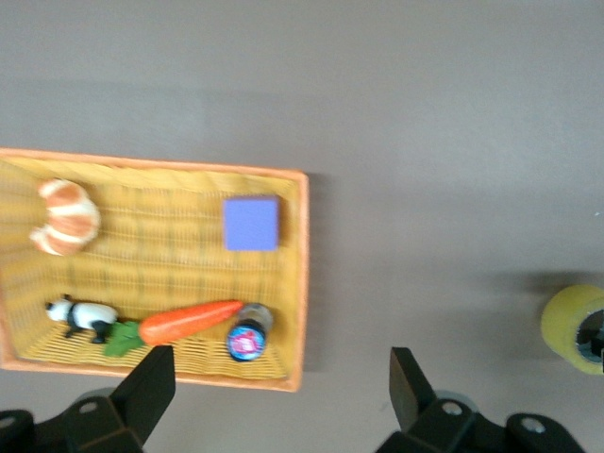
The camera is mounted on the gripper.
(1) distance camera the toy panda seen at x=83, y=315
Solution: 490mm
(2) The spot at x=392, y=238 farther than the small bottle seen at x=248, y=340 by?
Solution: 71mm
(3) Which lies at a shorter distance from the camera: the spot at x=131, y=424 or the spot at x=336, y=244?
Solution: The spot at x=131, y=424
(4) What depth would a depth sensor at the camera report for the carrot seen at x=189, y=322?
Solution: 491mm
